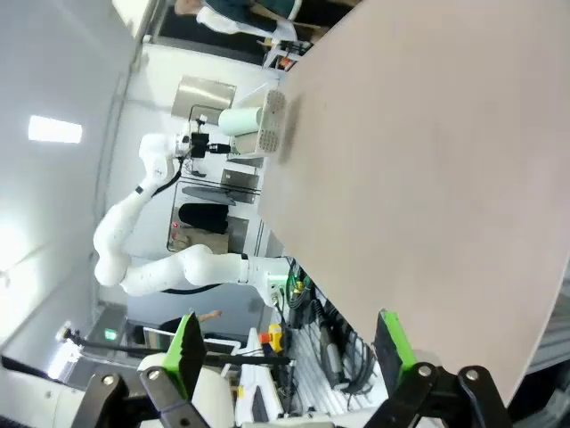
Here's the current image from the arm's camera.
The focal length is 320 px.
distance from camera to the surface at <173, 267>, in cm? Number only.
108
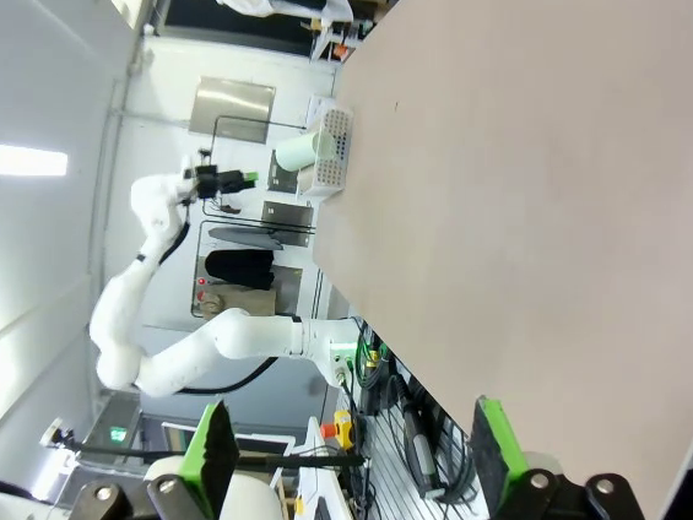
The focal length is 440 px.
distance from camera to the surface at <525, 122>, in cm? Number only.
35
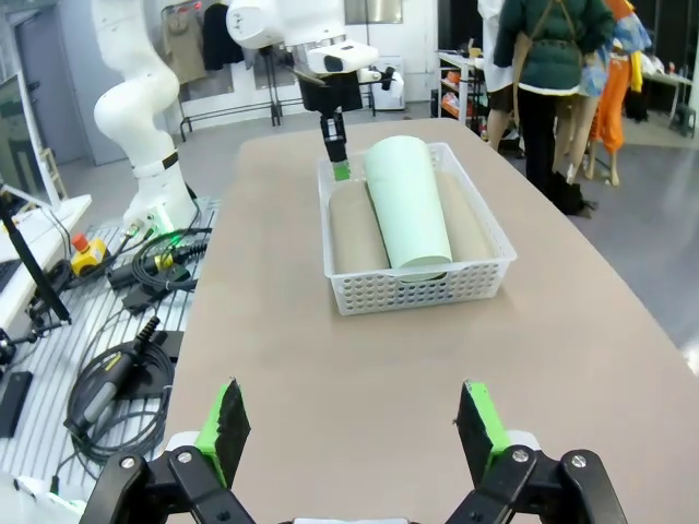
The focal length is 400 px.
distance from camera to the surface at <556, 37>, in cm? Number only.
142
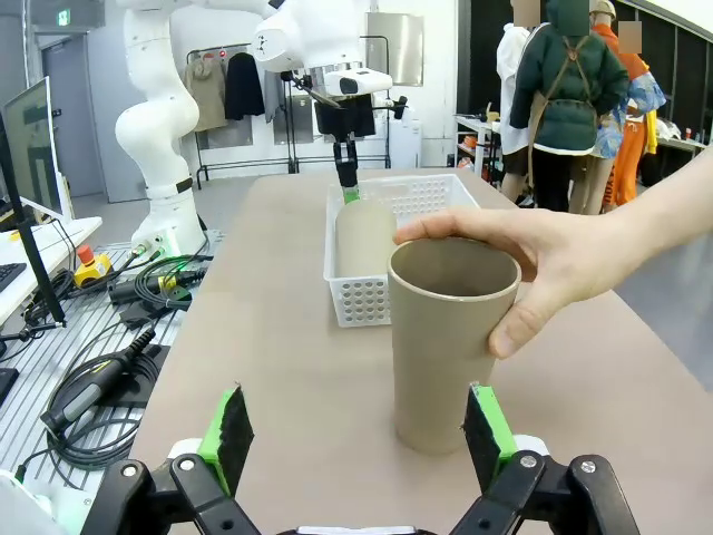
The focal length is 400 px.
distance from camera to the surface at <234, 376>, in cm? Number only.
39
